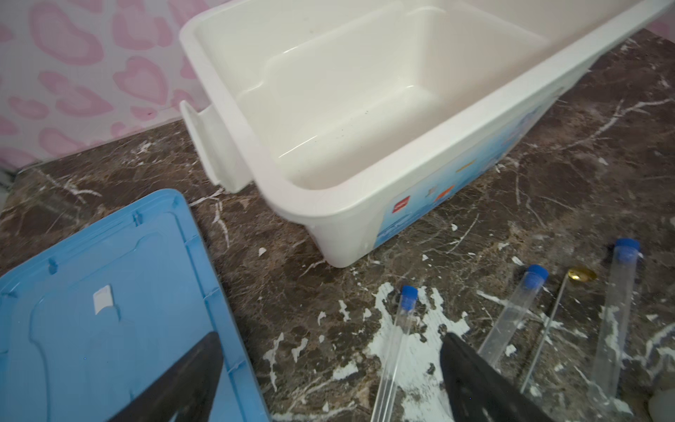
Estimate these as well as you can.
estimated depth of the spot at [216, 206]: 325 mm
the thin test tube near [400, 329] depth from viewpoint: 227 mm
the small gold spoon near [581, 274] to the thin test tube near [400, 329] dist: 188 mm
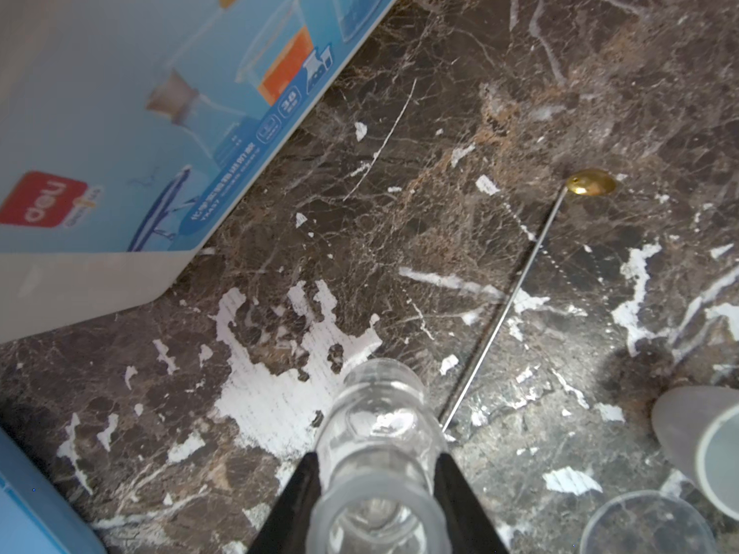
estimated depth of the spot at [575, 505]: 164 mm
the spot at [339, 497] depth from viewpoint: 77 mm
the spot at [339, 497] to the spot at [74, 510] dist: 218 mm
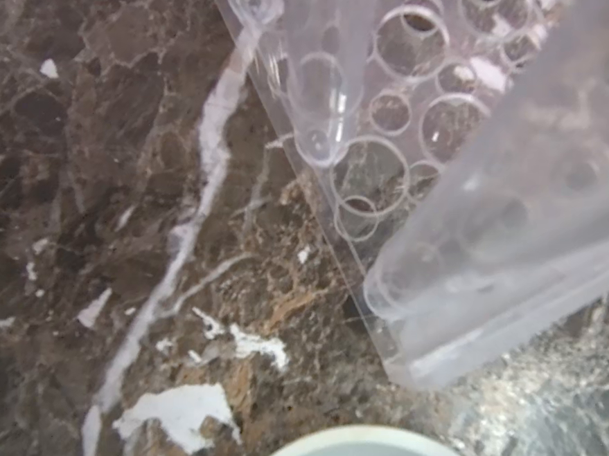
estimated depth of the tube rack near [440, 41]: 130 mm
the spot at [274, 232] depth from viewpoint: 120 mm
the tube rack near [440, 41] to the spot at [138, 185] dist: 87 mm
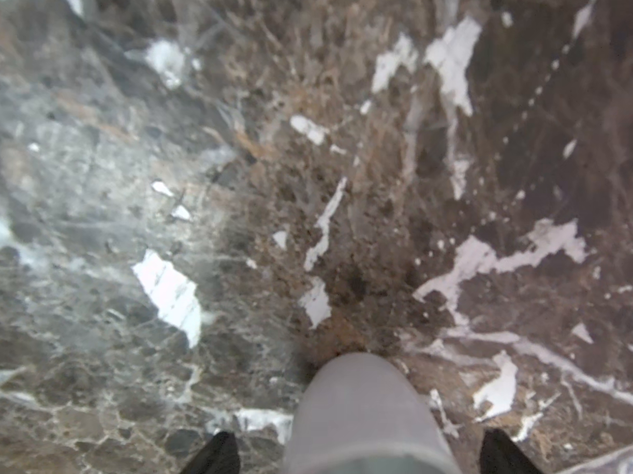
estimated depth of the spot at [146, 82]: 79 mm
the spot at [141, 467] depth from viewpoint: 122 mm
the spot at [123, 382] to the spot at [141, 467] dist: 35 mm
